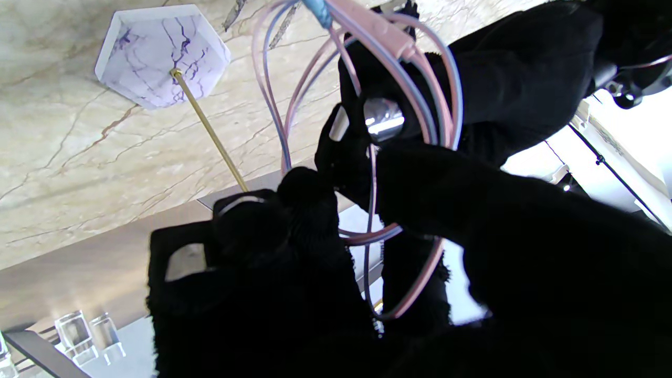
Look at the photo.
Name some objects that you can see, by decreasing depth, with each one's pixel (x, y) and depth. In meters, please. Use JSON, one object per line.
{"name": "clear acrylic block", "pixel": [104, 330], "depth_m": 0.384}
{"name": "clear acrylic block", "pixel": [73, 331], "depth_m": 0.371}
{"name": "hexagonal marble stand", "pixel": [140, 48], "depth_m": 0.197}

